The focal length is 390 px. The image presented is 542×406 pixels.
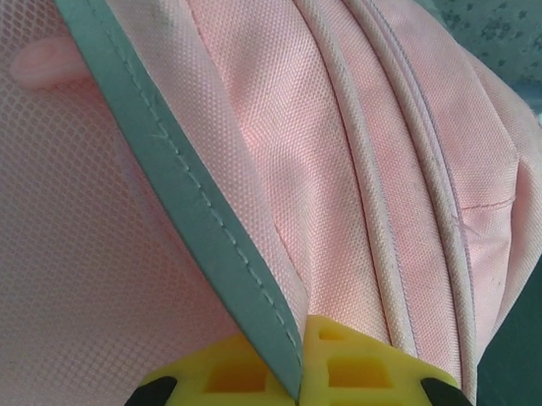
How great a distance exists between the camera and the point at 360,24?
0.385 feet

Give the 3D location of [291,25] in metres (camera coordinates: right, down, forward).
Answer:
(0.005, -0.048, 0.102)

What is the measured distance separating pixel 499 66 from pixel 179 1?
0.761 m

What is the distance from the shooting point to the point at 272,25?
100 millimetres

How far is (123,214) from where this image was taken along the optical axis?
0.094 metres

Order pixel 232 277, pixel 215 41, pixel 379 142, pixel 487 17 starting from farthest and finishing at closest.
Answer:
1. pixel 487 17
2. pixel 379 142
3. pixel 215 41
4. pixel 232 277

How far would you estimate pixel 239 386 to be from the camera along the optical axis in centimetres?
6.9

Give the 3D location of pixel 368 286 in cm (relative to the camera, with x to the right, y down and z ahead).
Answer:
(2.7, 2.3, 10.4)

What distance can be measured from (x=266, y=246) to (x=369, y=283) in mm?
38

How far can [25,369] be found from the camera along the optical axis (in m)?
0.099

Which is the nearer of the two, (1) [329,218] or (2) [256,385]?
(2) [256,385]

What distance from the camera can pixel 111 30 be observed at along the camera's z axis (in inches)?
2.87

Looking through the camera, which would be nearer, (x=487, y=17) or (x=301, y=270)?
(x=301, y=270)

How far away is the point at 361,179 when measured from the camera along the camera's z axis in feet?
0.344

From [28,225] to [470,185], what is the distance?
0.429 feet

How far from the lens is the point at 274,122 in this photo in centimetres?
9.7

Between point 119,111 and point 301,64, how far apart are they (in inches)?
2.12

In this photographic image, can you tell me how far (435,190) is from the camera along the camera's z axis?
0.117 meters

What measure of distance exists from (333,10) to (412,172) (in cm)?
5.5

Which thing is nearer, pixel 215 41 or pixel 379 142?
pixel 215 41

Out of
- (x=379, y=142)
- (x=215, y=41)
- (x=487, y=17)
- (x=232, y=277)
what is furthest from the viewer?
(x=487, y=17)

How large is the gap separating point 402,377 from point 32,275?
0.287 ft

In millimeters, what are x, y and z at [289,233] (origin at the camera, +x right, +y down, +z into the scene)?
(4, 7, 93)
